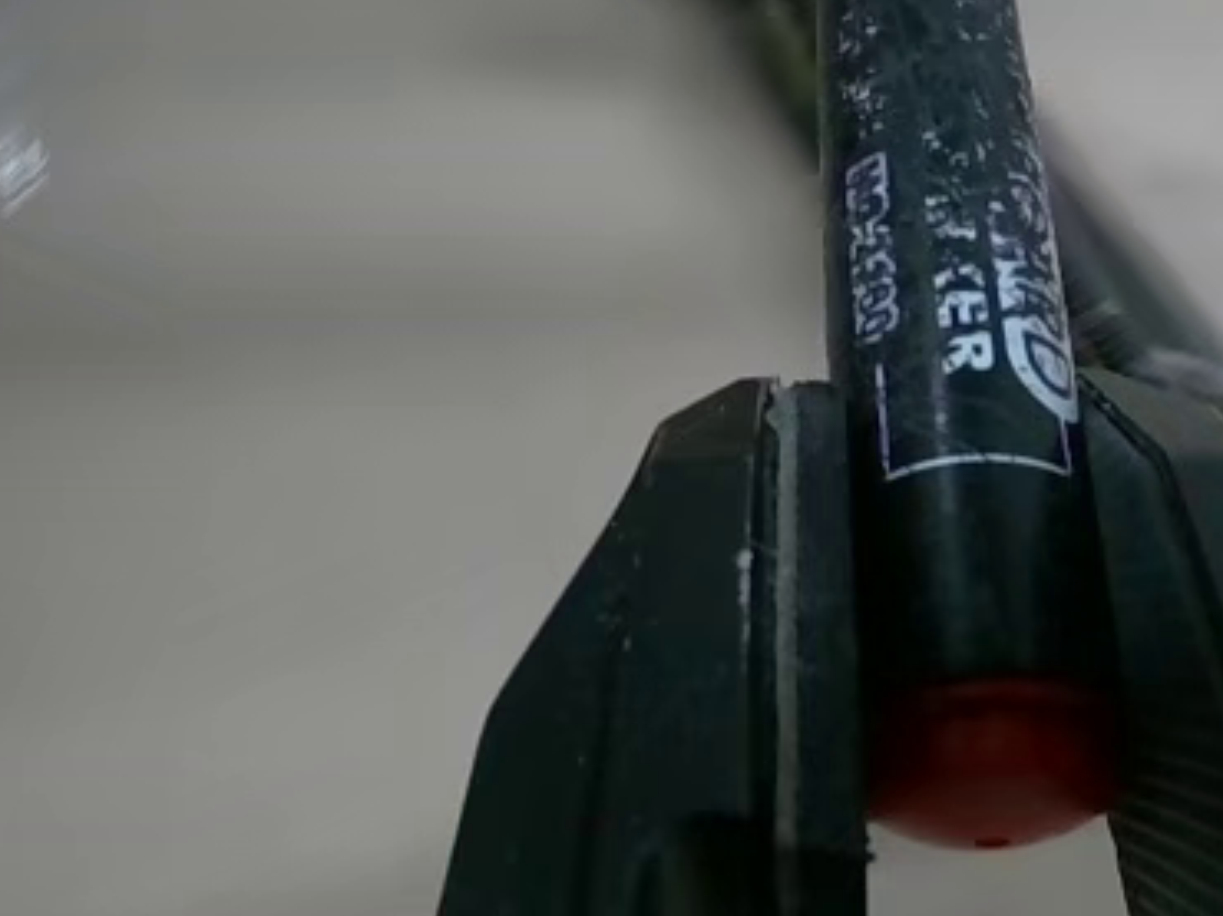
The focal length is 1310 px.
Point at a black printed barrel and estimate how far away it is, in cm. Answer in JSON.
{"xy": [989, 676], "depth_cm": 7.1}
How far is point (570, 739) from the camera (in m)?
0.062
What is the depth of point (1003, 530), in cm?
7.6
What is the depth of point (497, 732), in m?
0.063
